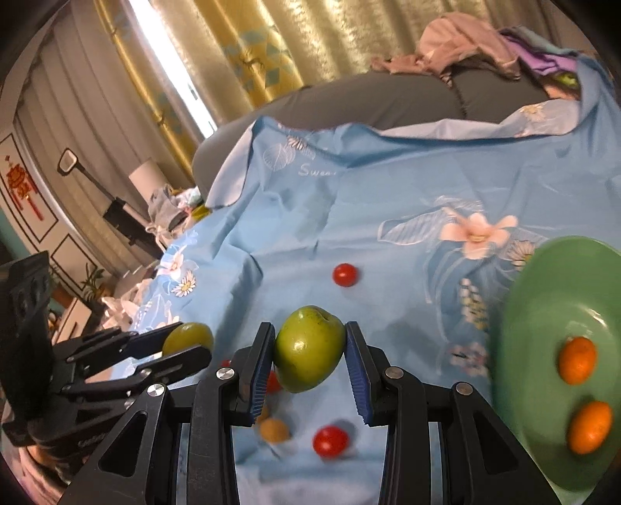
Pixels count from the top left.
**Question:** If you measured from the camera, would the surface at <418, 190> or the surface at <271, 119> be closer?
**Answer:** surface at <418, 190>

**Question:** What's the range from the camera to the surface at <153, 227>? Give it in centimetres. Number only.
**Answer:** 67.1

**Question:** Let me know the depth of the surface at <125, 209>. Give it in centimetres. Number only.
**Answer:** 102.8

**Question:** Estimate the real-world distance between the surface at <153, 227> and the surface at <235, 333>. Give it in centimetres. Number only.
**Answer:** 61.2

